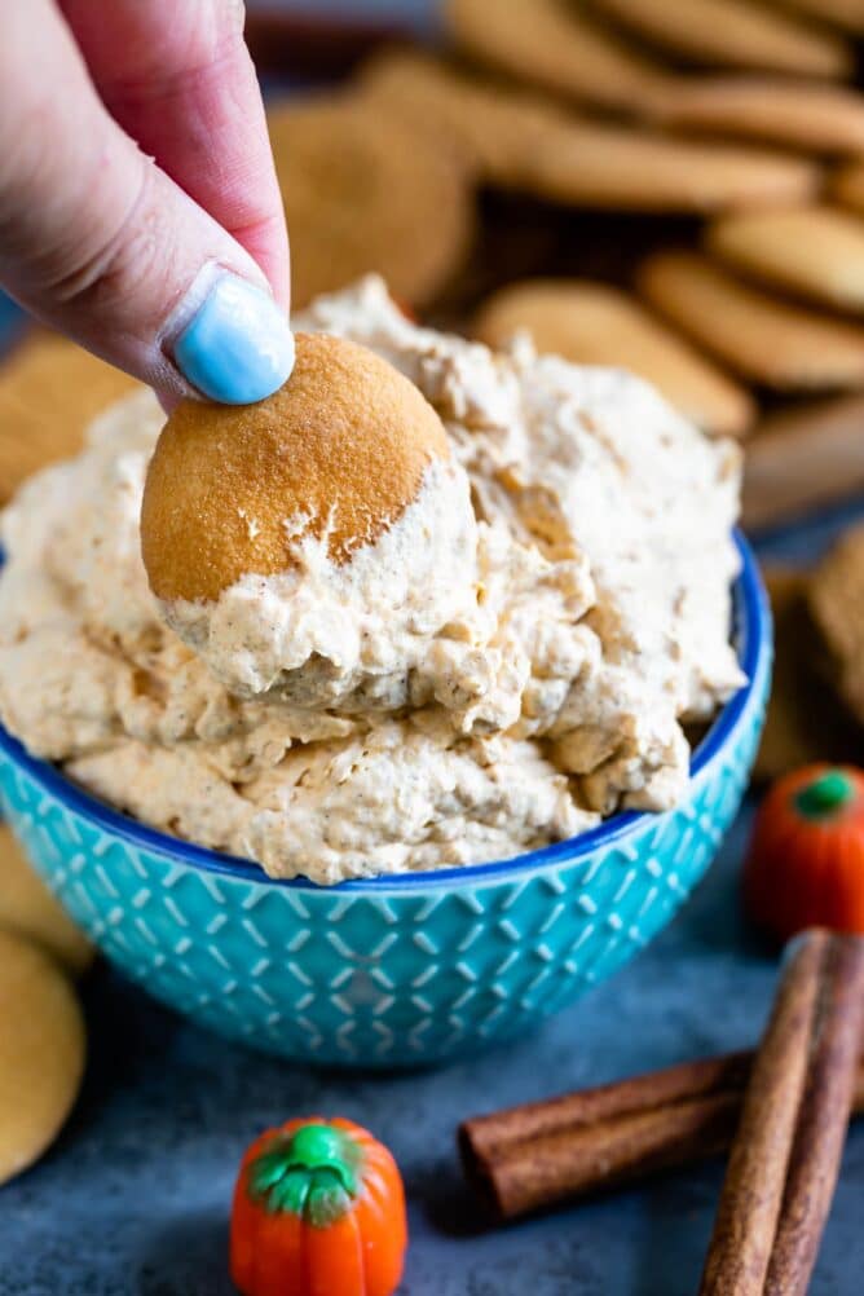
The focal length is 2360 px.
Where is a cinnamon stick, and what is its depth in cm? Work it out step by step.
Location: (603, 1136)
Endpoints: (471, 1175), (863, 1078)
Span in pixels = √((863 − 471)² + (1175 − 1078)²) = 404 px
Actual span ≈ 5.4 cm
Distance = focal length × actual span / span in pixels = 2360 × 5.4 / 404 = 31.5 cm
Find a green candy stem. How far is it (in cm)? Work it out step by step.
Location: (308, 1175)
Endpoints: (248, 1184), (360, 1167)
Span in pixels = √((360 − 248)² + (1184 − 1167)²) = 113 px
Actual span ≈ 1.4 cm
Distance = focal length × actual span / span in pixels = 2360 × 1.4 / 113 = 29.2 cm
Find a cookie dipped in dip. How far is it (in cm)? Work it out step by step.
Location: (312, 533)
Endpoints: (296, 704), (327, 339)
Span in pixels = √((327 − 296)² + (704 − 339)²) = 366 px
Actual span ≈ 4.3 cm
Distance = focal length × actual span / span in pixels = 2360 × 4.3 / 366 = 27.7 cm
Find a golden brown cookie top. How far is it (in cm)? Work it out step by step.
Location: (283, 471)
Endpoints: (141, 551), (421, 396)
Span in pixels = √((421 − 141)² + (551 − 396)²) = 320 px
Actual span ≈ 3.8 cm
Distance = focal length × actual span / span in pixels = 2360 × 3.8 / 320 = 28.0 cm
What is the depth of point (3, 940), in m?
0.34
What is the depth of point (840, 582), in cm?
39.0
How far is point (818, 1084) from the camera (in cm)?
32.0
